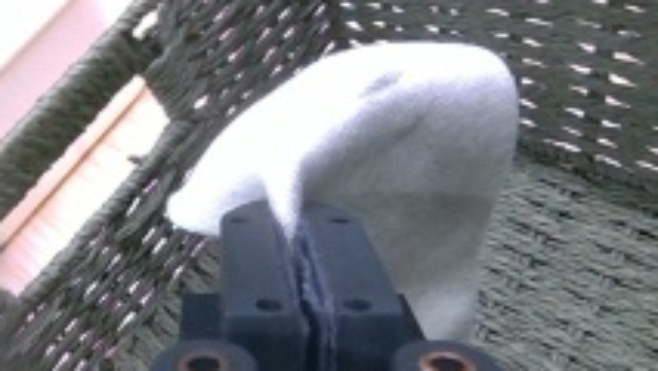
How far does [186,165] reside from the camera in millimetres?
243

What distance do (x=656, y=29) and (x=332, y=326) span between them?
162mm

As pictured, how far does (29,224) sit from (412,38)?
20.1 cm

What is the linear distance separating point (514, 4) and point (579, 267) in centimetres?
9.1

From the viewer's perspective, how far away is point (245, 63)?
0.816 feet

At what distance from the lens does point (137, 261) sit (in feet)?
0.801

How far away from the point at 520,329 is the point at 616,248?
43mm

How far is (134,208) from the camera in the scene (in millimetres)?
231

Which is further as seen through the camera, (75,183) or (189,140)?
(75,183)

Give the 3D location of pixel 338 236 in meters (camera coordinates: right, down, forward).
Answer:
(0.001, 0.007, 0.095)

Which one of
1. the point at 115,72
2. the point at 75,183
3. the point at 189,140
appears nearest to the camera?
the point at 115,72

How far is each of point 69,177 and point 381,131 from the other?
25.5 cm

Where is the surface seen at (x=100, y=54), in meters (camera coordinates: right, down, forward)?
(-0.068, -0.039, 0.193)

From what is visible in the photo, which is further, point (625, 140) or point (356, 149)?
point (625, 140)

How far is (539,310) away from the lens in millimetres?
236

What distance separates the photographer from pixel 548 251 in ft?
0.811

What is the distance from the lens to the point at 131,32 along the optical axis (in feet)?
0.655

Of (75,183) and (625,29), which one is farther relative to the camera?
(75,183)

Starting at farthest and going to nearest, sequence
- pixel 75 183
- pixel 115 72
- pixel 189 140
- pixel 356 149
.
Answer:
pixel 75 183 > pixel 189 140 > pixel 115 72 > pixel 356 149

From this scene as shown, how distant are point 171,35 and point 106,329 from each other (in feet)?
0.372

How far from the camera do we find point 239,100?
0.835 feet

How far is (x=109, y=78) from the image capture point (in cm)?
19.9

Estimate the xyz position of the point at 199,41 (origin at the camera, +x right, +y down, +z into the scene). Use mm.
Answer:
(-44, -48, 224)
